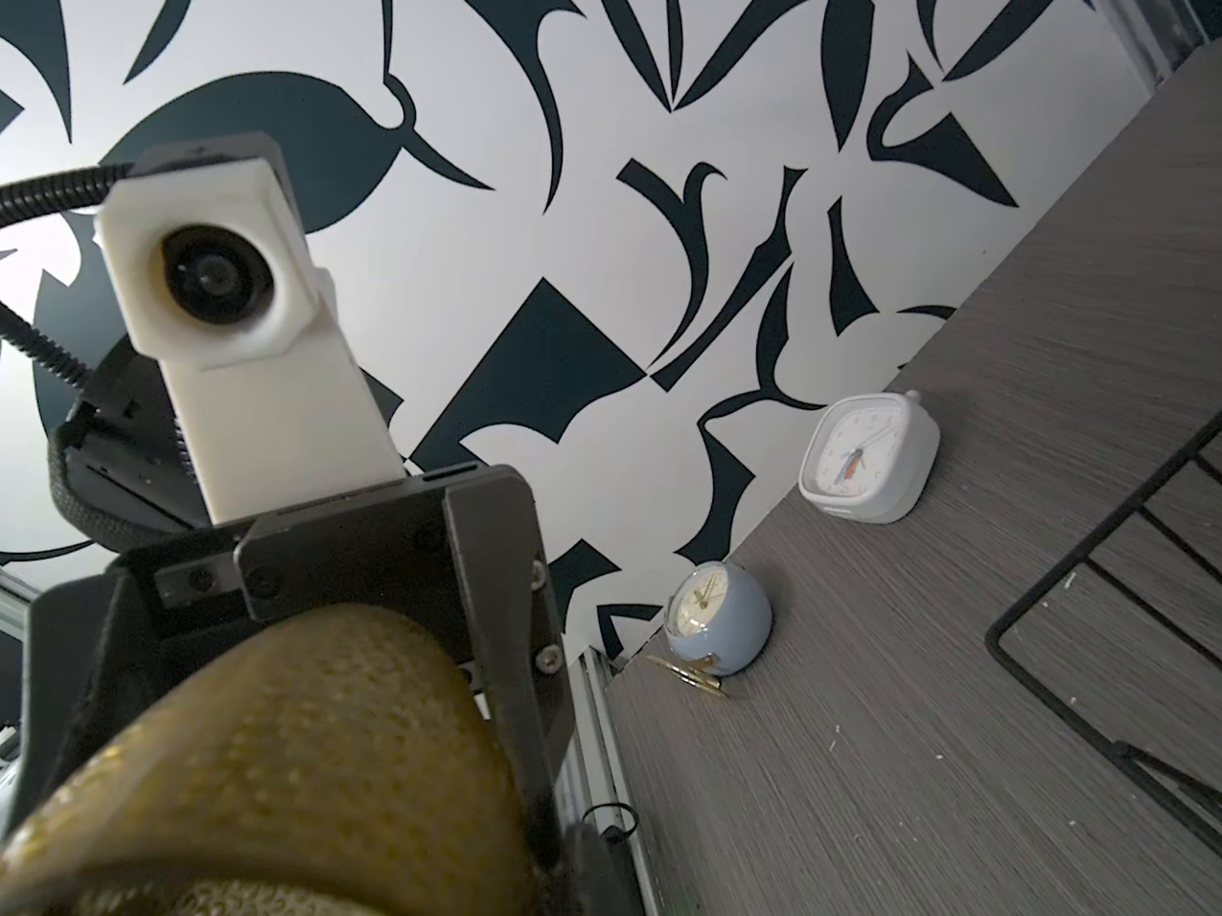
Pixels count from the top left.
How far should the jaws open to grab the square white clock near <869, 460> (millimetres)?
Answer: Maybe 95 millimetres.
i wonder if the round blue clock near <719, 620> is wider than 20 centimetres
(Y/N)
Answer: N
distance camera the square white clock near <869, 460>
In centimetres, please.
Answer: The camera is 49.1 centimetres from the square white clock near <869, 460>.
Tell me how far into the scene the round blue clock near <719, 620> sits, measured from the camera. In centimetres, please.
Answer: 51.4 centimetres or so.
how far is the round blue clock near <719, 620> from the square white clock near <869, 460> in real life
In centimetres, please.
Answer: About 16.3 centimetres.
